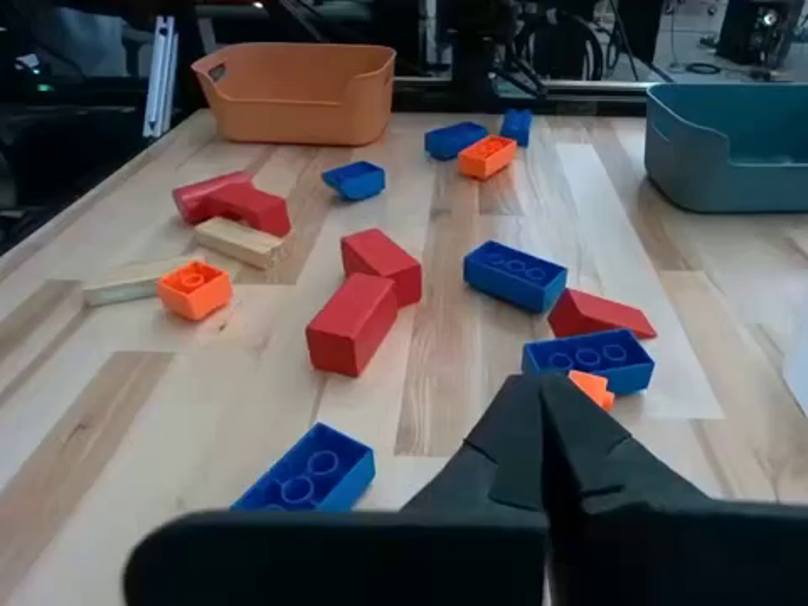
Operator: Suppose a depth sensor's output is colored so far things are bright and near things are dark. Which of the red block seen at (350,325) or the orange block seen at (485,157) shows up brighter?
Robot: the orange block
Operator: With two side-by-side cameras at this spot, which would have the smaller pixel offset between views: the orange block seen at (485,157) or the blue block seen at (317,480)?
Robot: the orange block
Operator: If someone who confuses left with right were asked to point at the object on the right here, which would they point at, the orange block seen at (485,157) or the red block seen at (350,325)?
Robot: the red block
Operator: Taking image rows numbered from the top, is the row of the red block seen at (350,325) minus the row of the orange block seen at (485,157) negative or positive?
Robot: positive
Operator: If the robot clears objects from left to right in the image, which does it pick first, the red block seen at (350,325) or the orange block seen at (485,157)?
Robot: the red block
